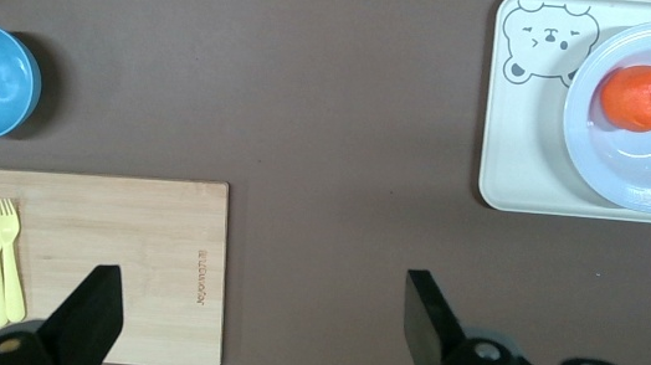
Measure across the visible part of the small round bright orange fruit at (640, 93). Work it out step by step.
Actual size: about 7.5 cm
Opposite edges: (640, 66), (640, 132)
Size in the image = 132 - 66 = 66 px
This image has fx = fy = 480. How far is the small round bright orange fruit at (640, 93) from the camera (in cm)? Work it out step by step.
Distance = focal length * actual size / size in the image = 480 * 7.5 / 66 = 54.5 cm
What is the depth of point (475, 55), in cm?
58.5
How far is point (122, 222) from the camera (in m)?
0.59
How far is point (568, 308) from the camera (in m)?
0.59
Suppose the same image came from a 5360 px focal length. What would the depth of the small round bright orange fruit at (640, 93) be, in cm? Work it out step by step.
Distance = focal length * actual size / size in the image = 5360 * 7.5 / 66 = 609.1 cm
